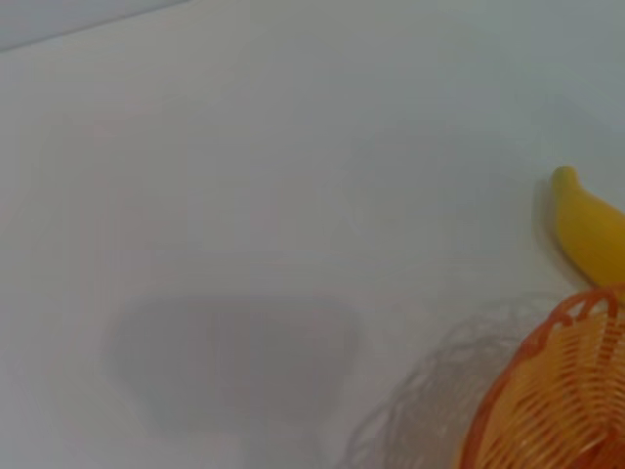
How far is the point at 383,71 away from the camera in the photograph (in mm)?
443

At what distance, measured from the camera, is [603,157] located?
0.447 meters

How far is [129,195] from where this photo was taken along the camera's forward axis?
31.3 cm

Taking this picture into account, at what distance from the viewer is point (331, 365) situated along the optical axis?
28.2 centimetres

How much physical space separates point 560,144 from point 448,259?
16.7 centimetres

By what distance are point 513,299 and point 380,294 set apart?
8.0 centimetres

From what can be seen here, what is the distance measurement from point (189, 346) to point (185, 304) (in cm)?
2.2

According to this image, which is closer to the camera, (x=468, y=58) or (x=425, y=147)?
(x=425, y=147)

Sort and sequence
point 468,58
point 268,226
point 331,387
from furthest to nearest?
point 468,58 → point 268,226 → point 331,387

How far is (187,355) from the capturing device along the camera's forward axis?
268mm

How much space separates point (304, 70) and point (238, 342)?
0.723 feet

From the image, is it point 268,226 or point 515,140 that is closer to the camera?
point 268,226

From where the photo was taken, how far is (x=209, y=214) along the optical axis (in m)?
0.320

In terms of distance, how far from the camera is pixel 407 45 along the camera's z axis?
18.66 inches

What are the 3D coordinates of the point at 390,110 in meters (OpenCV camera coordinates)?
(0.059, -0.088, 0.417)

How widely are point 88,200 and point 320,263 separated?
0.124m

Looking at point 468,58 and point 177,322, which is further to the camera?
point 468,58

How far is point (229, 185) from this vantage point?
336 mm

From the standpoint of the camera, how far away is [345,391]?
27.6 centimetres

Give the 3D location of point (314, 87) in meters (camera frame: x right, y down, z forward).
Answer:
(0.006, -0.103, 0.410)

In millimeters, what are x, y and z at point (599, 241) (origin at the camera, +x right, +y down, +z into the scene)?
(168, 3, 345)

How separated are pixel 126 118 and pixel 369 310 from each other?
178 mm

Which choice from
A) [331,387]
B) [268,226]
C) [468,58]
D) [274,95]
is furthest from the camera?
[468,58]
